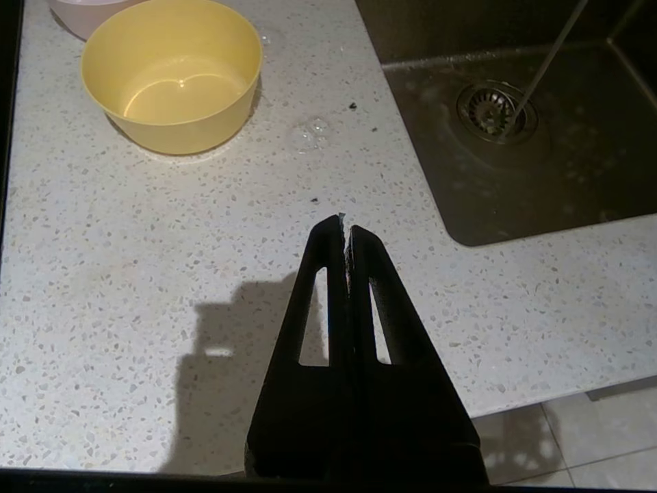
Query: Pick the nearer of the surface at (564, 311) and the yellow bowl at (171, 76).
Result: In the depth comparison of the surface at (564, 311) and the yellow bowl at (171, 76), the closer one is the surface at (564, 311).
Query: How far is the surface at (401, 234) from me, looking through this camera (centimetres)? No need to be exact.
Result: Relative to the camera, the surface at (401, 234) sits at a depth of 31 cm.
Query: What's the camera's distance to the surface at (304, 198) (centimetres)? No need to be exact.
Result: Relative to the camera, the surface at (304, 198) sits at a depth of 31 cm.
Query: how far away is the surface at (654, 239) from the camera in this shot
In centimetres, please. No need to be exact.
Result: The estimated depth of the surface at (654, 239) from the camera is 33 cm.
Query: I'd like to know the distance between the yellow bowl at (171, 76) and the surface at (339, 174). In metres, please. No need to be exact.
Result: The yellow bowl at (171, 76) and the surface at (339, 174) are 0.16 m apart.
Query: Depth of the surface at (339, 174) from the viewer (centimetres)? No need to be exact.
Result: The surface at (339, 174) lies at roughly 33 cm from the camera.
